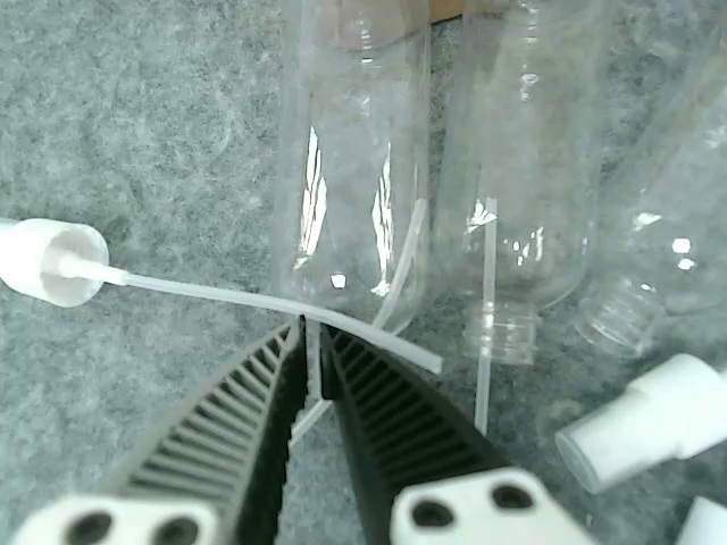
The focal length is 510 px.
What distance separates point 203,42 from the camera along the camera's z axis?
0.19m

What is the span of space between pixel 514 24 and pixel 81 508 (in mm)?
164

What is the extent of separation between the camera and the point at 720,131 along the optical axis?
16.6 cm

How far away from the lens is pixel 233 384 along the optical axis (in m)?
0.10

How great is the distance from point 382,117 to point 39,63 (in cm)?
13.0

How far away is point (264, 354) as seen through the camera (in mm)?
120

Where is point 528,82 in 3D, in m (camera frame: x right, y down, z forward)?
(0.054, -0.062, 0.166)

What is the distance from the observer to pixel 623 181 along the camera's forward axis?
162mm

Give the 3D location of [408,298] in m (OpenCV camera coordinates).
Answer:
(0.014, 0.007, 0.161)

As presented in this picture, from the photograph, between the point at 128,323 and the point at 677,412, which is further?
the point at 128,323

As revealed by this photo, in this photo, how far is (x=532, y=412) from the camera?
5.79 inches

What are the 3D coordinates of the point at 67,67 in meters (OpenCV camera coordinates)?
(-0.109, -0.077, 0.190)

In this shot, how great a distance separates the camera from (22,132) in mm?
184

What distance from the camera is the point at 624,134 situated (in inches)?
6.57

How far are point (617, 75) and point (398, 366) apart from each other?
13.0 cm

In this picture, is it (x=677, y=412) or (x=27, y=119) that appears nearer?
(x=677, y=412)

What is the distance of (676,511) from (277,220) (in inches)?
5.78

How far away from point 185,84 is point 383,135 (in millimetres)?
77

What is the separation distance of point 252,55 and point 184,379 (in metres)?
0.12

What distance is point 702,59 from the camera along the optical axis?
0.17 m
